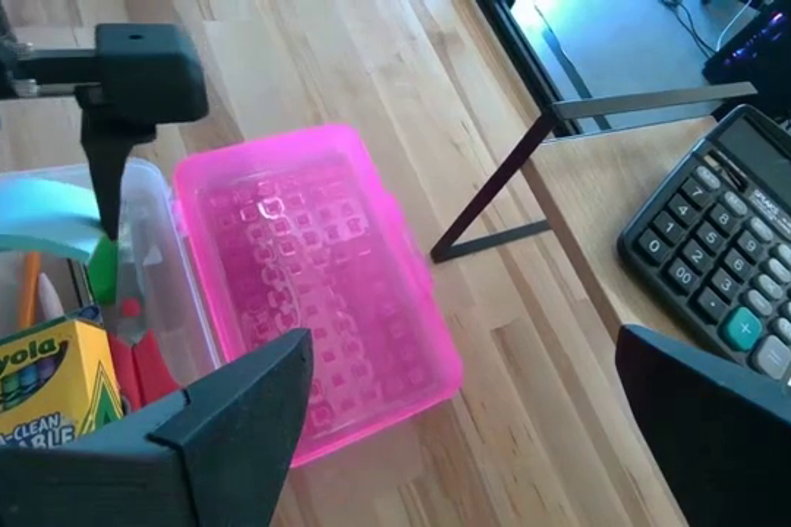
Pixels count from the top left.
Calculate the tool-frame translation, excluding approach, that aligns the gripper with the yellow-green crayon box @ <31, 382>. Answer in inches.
You'd move 7.8 inches to the left and 3.0 inches down.
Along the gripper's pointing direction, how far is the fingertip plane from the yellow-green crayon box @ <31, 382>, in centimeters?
About 9.3 centimeters.
